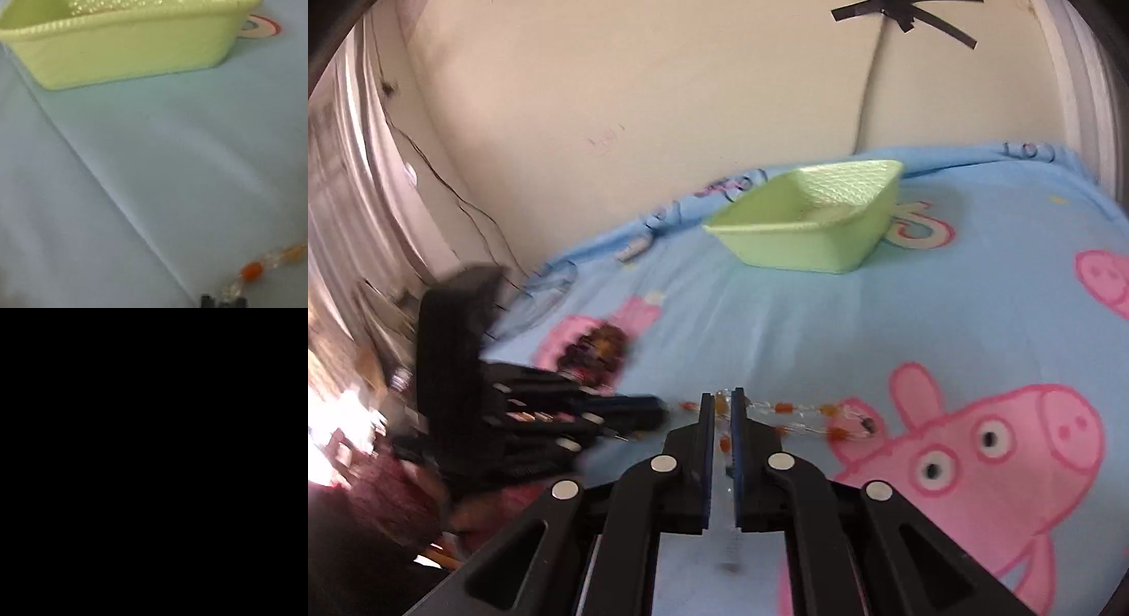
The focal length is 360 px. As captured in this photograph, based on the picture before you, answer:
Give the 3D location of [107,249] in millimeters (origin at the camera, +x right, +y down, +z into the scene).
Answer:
(-20, 39, 142)

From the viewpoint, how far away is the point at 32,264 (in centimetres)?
14.0

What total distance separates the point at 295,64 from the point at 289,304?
19.1 centimetres

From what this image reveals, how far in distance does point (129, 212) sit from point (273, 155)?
0.08 meters

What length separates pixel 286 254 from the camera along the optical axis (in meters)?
0.14

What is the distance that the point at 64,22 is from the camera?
0.621 ft

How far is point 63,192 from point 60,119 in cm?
5.9

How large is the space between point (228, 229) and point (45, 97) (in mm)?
150

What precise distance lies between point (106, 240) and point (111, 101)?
0.329ft

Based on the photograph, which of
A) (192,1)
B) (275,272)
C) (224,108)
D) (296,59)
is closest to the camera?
(275,272)

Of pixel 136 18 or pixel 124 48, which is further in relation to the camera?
pixel 124 48

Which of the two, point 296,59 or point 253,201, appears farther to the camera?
point 296,59

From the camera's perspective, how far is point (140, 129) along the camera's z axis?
19.7cm

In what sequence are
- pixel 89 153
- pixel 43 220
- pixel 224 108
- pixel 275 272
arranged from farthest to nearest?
pixel 224 108
pixel 89 153
pixel 43 220
pixel 275 272

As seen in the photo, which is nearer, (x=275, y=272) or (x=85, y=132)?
(x=275, y=272)

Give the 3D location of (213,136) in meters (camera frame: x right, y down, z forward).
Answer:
(0.032, -0.010, 0.191)

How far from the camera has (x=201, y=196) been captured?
160 millimetres

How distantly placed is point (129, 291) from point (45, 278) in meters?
0.04

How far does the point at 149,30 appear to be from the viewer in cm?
20.6

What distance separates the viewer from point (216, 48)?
0.23m

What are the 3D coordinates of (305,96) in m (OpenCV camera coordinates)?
(0.098, -0.041, 0.220)

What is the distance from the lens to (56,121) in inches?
8.18

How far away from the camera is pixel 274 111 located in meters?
0.21
